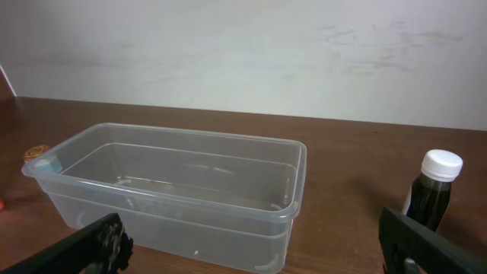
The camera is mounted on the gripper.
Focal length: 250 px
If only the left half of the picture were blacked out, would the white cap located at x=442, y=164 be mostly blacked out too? no
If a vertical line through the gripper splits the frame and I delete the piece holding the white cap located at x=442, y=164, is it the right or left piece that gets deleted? right
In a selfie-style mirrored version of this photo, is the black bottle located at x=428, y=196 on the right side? no
